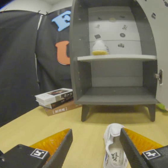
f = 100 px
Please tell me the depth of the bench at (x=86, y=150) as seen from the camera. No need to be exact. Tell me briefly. Around 23cm.
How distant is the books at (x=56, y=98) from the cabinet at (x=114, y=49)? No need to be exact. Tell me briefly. The distance is about 51cm.
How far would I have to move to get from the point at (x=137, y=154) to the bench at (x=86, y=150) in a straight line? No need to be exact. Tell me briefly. roughly 24cm
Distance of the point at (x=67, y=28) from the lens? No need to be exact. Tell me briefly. Looks like 89cm.
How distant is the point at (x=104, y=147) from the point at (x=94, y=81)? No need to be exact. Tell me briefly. Roughly 48cm in a straight line.
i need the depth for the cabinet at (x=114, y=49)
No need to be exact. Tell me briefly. The depth is 59cm.
